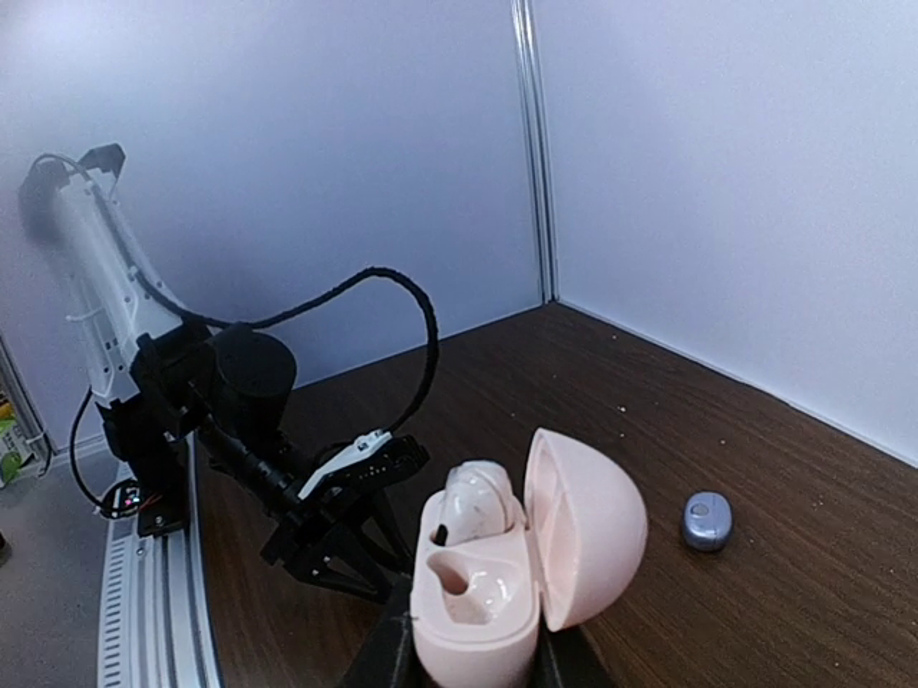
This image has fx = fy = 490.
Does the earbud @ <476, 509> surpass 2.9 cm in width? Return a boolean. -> False
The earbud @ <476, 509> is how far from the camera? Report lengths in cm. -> 8.5 cm.
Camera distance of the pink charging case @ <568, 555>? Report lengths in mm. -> Roughly 71 mm.
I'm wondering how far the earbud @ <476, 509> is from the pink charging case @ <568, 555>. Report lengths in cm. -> Looks like 2.0 cm.
